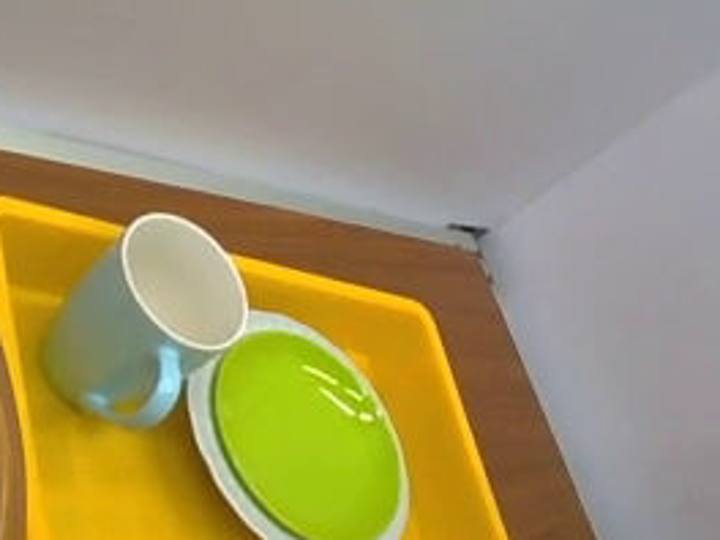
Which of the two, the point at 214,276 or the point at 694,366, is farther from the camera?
the point at 694,366

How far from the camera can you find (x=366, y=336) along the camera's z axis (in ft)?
2.57

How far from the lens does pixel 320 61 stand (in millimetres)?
778

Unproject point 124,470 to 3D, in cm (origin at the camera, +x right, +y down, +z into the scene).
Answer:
(-13.5, 11.5, 59.4)

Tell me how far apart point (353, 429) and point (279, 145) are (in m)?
0.26

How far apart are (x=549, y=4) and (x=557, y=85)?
11.7 cm

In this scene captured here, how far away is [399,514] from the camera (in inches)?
27.03

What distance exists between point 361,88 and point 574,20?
0.17 m

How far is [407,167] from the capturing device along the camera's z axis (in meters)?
0.95

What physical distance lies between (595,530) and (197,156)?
514mm

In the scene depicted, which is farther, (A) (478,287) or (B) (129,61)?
(A) (478,287)

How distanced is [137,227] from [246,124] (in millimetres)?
271

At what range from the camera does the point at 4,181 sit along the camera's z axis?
65.6 cm

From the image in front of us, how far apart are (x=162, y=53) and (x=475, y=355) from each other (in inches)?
15.78

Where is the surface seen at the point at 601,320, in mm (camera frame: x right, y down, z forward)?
(228, 50, 1032)

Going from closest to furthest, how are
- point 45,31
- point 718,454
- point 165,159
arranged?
point 45,31 < point 165,159 < point 718,454

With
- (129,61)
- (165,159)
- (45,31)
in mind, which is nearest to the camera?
(45,31)

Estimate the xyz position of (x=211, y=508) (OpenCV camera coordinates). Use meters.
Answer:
(-0.090, 0.143, 0.624)

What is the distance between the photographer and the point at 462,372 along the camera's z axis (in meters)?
0.92

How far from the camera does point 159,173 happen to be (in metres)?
0.79

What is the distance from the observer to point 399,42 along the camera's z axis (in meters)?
0.79

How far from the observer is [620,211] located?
1.03 metres
